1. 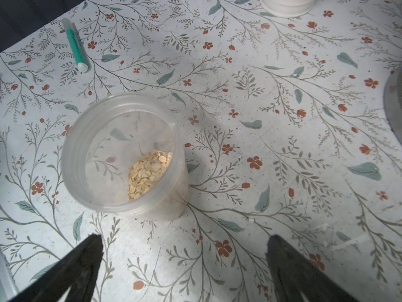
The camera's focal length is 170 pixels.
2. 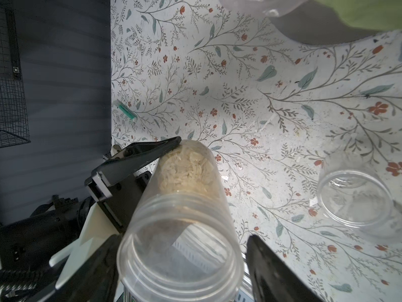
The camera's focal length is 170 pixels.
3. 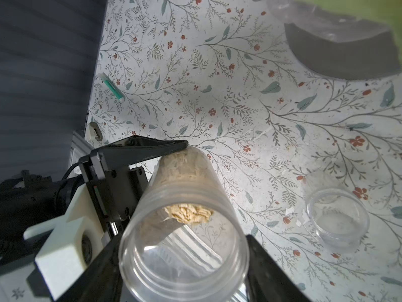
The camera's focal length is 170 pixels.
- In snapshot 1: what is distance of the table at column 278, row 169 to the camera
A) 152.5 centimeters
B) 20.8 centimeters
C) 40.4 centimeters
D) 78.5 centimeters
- B
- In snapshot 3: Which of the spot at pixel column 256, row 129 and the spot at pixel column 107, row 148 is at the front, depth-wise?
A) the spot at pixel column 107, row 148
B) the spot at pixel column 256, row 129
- A
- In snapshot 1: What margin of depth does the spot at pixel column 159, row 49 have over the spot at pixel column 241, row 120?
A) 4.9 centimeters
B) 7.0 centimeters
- A
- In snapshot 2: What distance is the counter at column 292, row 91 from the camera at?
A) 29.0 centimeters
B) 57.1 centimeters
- A
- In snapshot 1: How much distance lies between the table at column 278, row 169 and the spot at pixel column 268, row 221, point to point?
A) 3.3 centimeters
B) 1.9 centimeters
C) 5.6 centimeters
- C
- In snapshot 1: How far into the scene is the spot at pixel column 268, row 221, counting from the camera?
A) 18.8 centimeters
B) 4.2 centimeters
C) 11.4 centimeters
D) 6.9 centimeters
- A
